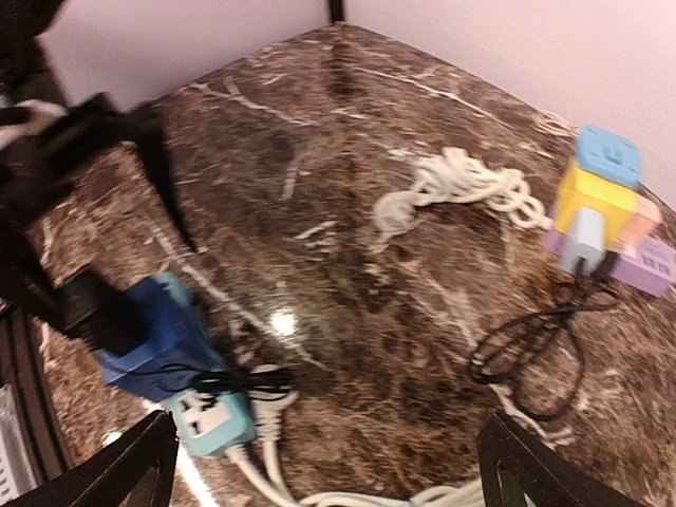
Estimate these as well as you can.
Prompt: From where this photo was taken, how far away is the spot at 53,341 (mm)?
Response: 300mm

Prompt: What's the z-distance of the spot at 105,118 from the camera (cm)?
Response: 13.9cm

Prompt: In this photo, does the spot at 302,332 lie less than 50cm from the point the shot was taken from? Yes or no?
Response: Yes

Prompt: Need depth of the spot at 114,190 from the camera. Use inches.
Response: 16.5in

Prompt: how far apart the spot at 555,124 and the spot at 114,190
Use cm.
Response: 61.1cm

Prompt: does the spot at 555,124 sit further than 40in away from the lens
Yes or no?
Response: No

